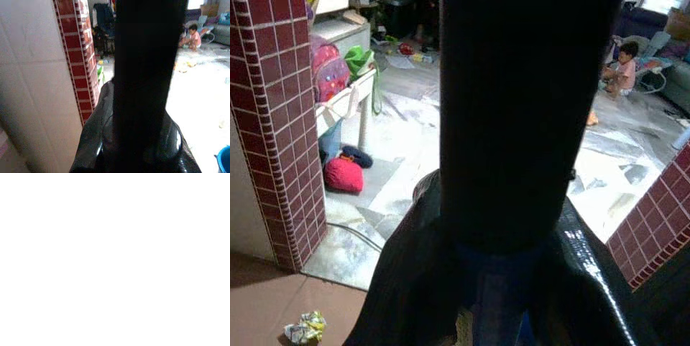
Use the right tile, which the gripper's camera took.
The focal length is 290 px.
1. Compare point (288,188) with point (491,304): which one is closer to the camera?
Point (491,304).
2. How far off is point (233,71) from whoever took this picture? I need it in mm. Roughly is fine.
511 mm.
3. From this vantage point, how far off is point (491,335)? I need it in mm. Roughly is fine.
75 mm.
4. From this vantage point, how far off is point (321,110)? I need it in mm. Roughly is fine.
856 mm.
